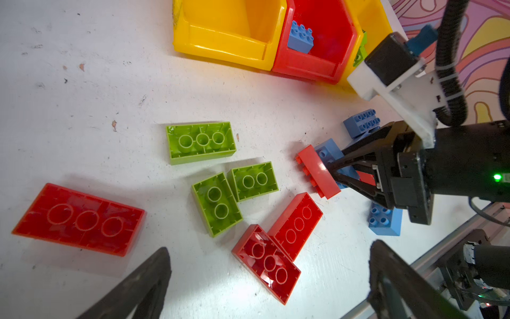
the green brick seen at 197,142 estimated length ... 0.063 m
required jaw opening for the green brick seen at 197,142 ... 0.036 m
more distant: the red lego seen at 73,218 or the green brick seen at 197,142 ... the green brick
